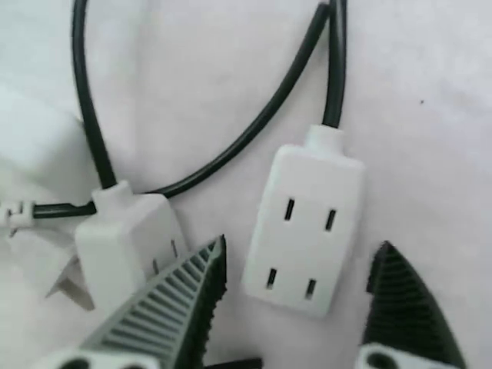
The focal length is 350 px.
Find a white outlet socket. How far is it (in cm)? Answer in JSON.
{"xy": [304, 234], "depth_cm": 9.9}
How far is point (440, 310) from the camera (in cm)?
9.1
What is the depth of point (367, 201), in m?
0.118
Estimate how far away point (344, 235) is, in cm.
9.6
